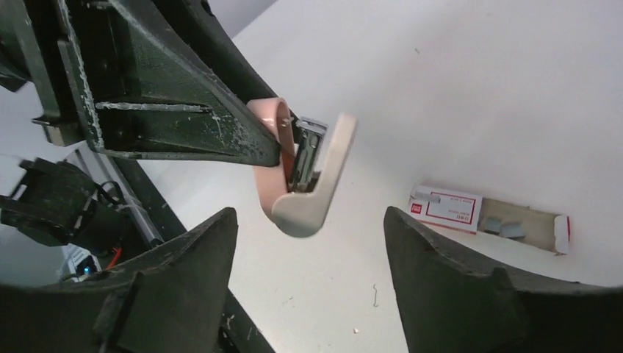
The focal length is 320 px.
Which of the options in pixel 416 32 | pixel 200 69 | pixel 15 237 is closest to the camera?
pixel 200 69

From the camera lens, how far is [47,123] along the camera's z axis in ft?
0.436

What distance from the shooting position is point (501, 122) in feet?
1.179

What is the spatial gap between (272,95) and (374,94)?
322 mm

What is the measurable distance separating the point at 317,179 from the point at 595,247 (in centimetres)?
27.1

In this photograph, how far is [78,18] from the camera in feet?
0.389

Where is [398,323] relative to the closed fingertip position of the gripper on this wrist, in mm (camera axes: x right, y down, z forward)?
(78, 116, 136)

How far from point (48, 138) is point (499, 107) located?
414mm

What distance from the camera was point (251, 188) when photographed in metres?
0.433

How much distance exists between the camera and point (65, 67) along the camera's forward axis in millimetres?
127

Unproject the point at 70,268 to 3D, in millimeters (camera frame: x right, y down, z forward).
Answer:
(-363, 136, 465)

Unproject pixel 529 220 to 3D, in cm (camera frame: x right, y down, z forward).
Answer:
(20.1, 4.0, 29.2)

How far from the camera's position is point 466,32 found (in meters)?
0.458

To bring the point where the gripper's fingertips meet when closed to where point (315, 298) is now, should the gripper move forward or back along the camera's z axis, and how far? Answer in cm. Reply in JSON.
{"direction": "forward", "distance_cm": 17.4}

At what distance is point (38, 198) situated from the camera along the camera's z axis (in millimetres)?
346

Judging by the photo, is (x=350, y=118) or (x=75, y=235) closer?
(x=350, y=118)

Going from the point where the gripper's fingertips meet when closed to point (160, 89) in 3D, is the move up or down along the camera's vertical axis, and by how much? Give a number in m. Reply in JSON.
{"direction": "up", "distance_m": 0.055}

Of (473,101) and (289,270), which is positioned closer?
(289,270)

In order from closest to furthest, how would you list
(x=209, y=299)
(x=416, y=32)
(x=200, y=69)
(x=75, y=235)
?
(x=209, y=299), (x=200, y=69), (x=75, y=235), (x=416, y=32)

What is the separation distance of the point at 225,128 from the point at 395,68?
1.288ft

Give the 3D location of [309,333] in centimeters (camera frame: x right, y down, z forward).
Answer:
(-0.5, 15.3, 30.7)

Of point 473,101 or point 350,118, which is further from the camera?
point 473,101

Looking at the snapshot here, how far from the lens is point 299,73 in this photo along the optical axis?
0.538 meters

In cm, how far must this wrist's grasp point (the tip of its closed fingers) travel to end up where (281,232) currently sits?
23.8

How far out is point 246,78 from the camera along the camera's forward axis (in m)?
0.154

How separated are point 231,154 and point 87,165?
61.0 centimetres

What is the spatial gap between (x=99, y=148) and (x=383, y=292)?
262 millimetres
